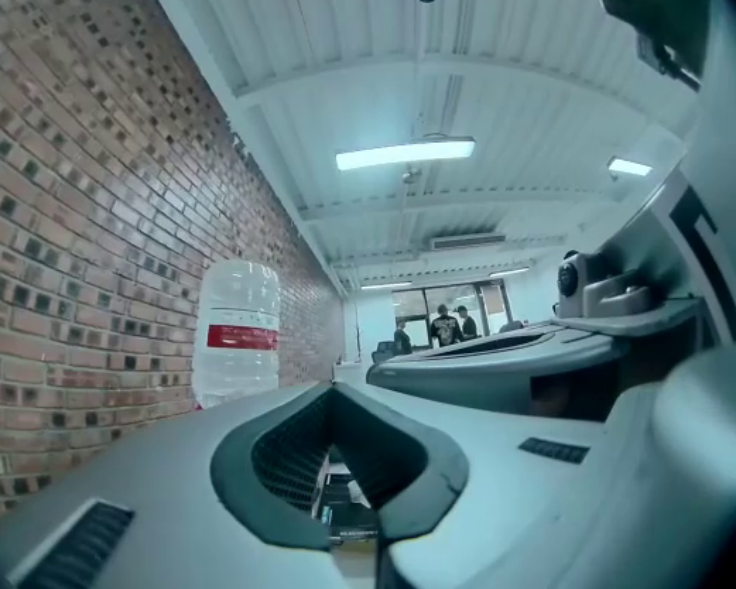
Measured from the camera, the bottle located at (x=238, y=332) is 464 mm away.
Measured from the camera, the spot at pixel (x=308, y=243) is 2784 mm away.
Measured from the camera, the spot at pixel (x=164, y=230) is 596 mm away.
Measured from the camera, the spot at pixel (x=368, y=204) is 2675 mm away.
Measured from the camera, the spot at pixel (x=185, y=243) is 718 mm away.
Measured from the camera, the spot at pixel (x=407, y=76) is 1100 mm away.
